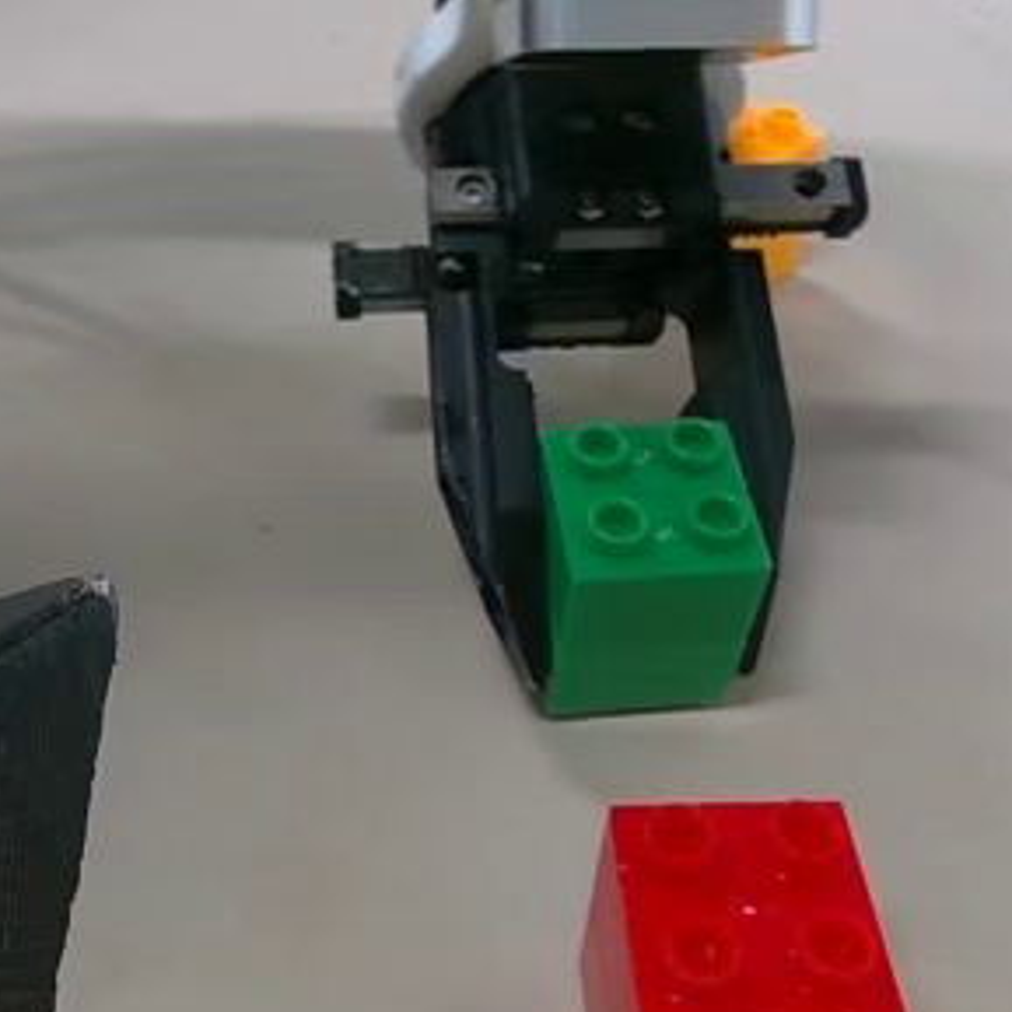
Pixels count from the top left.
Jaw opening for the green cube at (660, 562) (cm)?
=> around 3.3 centimetres
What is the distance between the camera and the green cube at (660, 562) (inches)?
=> around 8.3 inches
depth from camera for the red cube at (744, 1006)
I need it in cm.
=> around 15.6 centimetres
